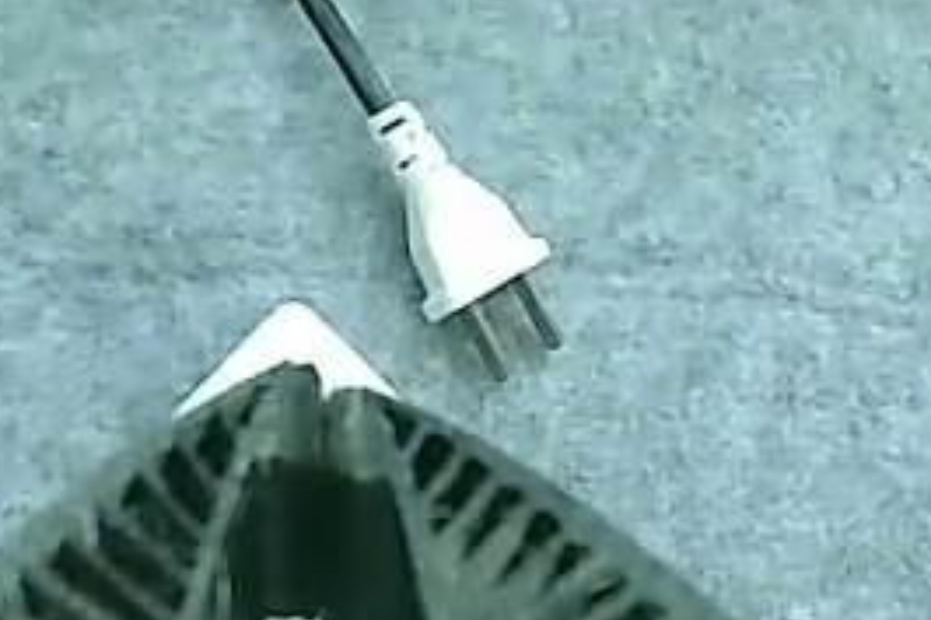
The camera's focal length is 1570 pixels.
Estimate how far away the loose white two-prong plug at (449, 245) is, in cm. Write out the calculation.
Real size ~ 2.1 cm
Edges: (420, 272), (502, 196)
Apparent size = sqrt((502 - 420)**2 + (272 - 196)**2) = 112 px
Distance = focal length * real size / apparent size = 1570 * 2.1 / 112 = 29.4 cm
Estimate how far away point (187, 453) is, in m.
0.106
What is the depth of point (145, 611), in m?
0.091
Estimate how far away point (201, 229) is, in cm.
28.1
